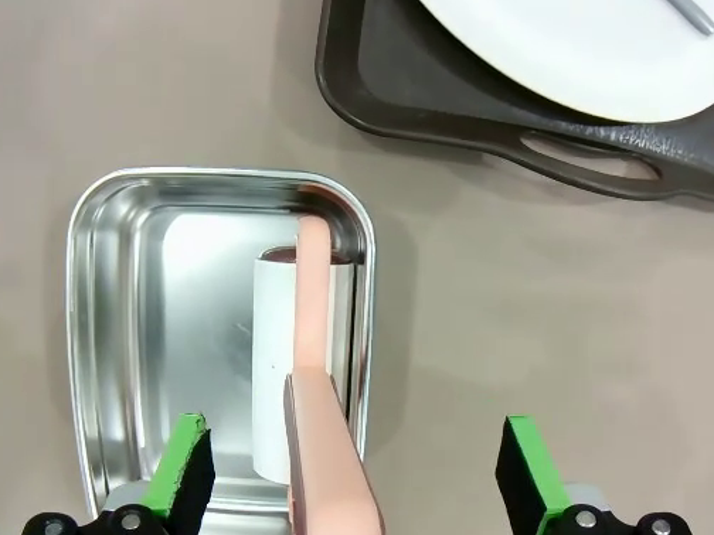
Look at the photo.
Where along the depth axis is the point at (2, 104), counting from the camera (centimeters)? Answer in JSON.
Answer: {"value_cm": 23.4}
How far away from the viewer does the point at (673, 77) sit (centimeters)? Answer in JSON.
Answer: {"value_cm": 23.5}
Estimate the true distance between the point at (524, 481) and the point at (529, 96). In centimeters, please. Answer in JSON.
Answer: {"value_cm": 20.3}
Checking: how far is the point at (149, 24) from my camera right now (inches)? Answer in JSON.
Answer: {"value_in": 9.3}
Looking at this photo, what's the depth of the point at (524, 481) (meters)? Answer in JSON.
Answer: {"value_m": 0.109}
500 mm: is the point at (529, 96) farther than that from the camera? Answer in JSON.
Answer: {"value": false}
